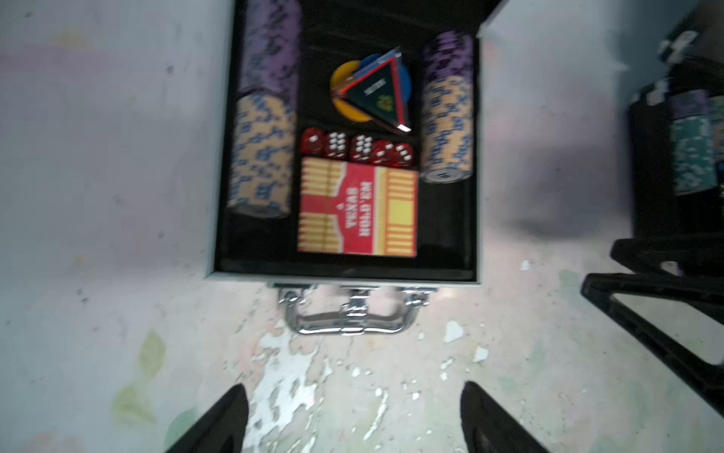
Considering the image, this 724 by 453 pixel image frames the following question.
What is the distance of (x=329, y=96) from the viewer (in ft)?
0.69

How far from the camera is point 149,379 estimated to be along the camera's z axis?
0.573 ft

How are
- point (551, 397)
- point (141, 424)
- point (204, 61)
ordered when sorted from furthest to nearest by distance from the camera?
point (551, 397) → point (204, 61) → point (141, 424)

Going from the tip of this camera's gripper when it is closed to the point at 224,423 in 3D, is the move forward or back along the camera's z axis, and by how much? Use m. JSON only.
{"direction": "back", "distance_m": 0.024}

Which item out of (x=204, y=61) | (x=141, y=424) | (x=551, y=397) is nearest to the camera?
(x=141, y=424)

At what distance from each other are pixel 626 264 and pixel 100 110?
39.0 centimetres

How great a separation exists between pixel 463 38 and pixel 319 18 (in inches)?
4.44

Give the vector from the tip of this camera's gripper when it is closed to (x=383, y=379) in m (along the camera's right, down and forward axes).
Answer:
(0.022, 0.064, 0.117)

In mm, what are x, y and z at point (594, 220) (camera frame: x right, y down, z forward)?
(258, -13, 276)

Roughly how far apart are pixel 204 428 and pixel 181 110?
203 mm

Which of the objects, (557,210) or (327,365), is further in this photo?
(557,210)

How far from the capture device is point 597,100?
0.29 meters

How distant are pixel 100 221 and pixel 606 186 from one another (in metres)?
0.47

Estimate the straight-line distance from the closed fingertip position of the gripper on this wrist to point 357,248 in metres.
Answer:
0.10

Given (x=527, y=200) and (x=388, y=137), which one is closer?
(x=388, y=137)

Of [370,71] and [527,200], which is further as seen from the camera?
[527,200]

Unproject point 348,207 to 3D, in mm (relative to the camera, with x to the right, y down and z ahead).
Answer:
(-7, -17, 189)

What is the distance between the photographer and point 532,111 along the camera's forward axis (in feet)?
0.87

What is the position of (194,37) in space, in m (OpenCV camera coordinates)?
(-0.125, -0.141, 0.194)

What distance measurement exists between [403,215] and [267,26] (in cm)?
15.3

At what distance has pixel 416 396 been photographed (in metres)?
0.22

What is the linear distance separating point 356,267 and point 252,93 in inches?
5.07

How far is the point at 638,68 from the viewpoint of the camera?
30.6 cm

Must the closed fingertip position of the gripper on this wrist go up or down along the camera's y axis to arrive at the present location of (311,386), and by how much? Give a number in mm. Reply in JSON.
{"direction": "down", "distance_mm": 62}

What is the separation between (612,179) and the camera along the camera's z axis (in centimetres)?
28.6

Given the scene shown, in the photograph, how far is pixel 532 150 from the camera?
0.861ft

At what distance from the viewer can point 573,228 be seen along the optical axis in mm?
268
